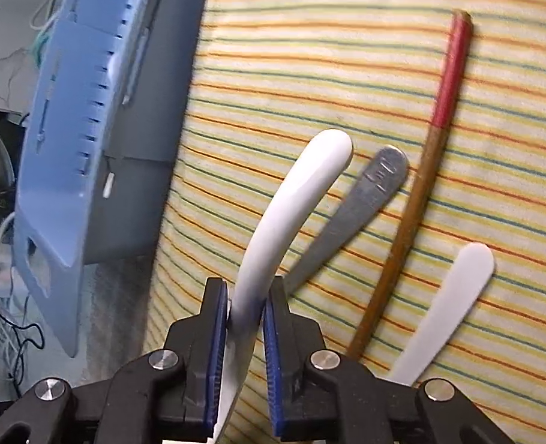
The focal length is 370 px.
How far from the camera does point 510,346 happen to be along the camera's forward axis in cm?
10.4

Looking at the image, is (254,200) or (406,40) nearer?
(406,40)

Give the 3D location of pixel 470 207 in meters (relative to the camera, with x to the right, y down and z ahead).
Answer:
(0.069, -0.004, 0.117)

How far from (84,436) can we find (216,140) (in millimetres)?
156

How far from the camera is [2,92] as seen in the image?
0.407 m

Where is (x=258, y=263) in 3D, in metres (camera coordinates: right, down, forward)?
(-0.004, 0.012, 0.104)

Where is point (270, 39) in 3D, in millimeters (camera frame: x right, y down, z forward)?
(0, -92, 172)

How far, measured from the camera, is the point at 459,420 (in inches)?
2.46

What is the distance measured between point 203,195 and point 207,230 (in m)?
0.019

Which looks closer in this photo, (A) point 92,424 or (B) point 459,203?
(A) point 92,424

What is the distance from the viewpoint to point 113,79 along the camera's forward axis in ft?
0.578

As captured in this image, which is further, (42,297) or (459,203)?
(42,297)

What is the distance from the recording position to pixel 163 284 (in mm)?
218

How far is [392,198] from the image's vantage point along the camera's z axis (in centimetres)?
13.6

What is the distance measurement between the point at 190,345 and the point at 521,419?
0.387 ft

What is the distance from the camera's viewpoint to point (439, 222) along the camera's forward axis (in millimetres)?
124

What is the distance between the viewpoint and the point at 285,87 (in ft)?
0.542

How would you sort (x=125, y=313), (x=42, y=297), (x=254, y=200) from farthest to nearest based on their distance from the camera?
(x=125, y=313) → (x=42, y=297) → (x=254, y=200)

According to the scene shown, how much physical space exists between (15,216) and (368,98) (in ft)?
1.090

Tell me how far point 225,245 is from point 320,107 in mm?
81

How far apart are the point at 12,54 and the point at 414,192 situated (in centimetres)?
55.5

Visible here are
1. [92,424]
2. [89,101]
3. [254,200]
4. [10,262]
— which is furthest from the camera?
[10,262]

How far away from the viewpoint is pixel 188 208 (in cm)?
20.2
